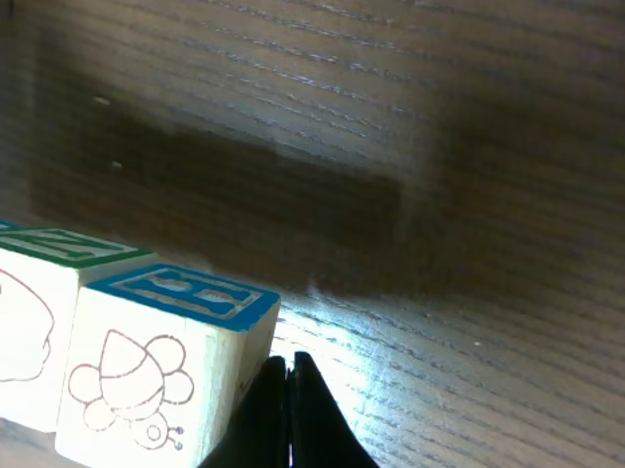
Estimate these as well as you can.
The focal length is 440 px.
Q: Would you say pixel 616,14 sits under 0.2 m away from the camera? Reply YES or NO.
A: YES
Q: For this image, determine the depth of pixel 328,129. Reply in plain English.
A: Roughly 0.103 m.
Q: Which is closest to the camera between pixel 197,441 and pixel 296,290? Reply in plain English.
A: pixel 197,441
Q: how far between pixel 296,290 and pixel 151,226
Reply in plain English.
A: Roughly 0.044 m.
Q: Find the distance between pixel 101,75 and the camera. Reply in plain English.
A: Roughly 0.112 m from the viewpoint.
